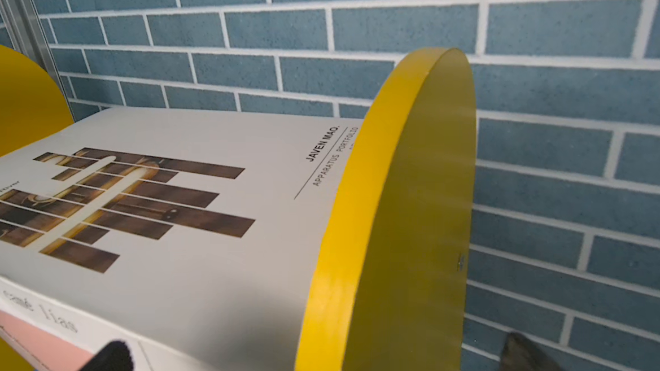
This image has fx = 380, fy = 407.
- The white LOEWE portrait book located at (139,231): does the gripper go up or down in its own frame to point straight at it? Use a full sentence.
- In the end effector's frame, the vertical direction toward the white LOEWE portrait book located at (139,231) is down.
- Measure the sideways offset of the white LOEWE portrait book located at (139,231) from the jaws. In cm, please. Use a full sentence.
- To be in line with the white LOEWE portrait book located at (139,231), the fingertips should slide 7.7 cm to the left.
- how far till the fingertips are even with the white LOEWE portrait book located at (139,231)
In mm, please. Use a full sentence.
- The white LOEWE portrait book located at (139,231) lies ahead of the gripper tips, along the gripper axis, by 80 mm.
